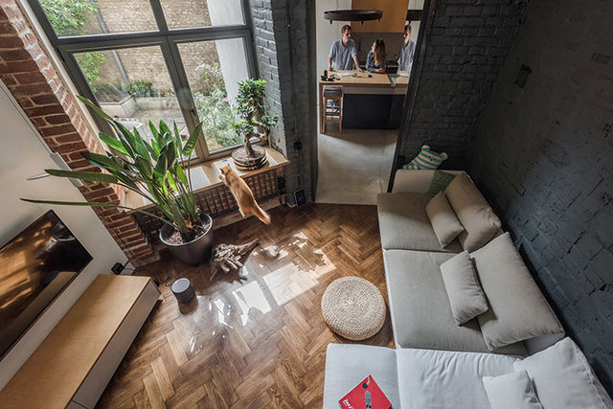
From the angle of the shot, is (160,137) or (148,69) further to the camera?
(148,69)

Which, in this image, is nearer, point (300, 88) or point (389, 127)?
point (300, 88)

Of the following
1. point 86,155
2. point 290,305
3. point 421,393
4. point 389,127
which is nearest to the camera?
point 421,393

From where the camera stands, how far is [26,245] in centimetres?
173

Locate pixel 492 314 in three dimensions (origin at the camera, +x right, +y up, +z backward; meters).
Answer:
(1.26, -0.75, -1.75)

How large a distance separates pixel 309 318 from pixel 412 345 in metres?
0.89

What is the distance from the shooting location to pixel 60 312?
6.64ft

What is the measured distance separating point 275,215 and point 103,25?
248 cm

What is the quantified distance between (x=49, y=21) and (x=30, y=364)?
2592mm

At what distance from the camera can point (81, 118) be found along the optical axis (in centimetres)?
232

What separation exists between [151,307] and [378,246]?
2.37 metres

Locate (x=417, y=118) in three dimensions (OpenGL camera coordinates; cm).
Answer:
(121, 95, -283)

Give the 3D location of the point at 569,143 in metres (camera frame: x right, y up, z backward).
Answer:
(1.78, 0.41, -1.74)

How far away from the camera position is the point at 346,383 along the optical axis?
5.32 ft

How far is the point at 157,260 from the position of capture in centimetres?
289

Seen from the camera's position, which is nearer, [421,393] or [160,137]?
[421,393]

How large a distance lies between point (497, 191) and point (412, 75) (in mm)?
1411

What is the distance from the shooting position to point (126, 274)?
2.68 meters

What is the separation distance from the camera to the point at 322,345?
2145 millimetres

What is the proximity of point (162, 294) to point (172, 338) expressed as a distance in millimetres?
499

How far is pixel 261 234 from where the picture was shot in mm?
3168

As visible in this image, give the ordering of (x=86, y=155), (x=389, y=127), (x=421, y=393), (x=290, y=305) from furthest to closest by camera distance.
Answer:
(x=389, y=127), (x=290, y=305), (x=86, y=155), (x=421, y=393)

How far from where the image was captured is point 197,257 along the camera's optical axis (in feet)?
8.86
